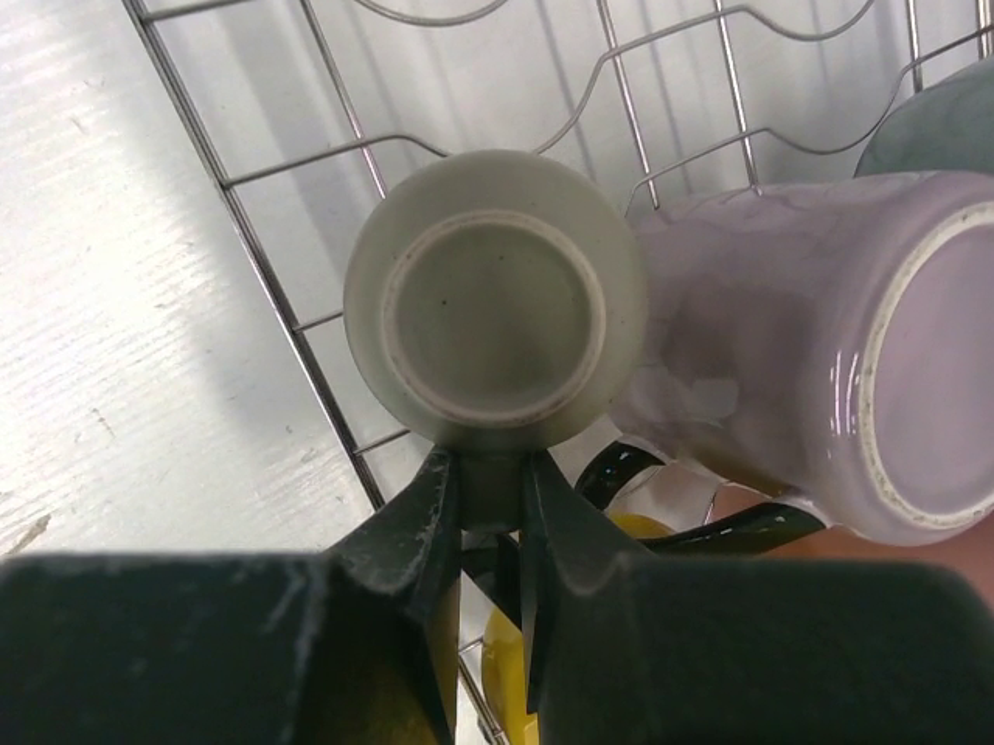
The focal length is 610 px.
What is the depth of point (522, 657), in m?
0.172
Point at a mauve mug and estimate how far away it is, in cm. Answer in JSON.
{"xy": [816, 368], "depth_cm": 11.7}
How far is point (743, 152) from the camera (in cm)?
25.4
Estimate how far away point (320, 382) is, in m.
0.207
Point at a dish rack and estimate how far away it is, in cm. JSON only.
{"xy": [640, 187], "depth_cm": 23.8}
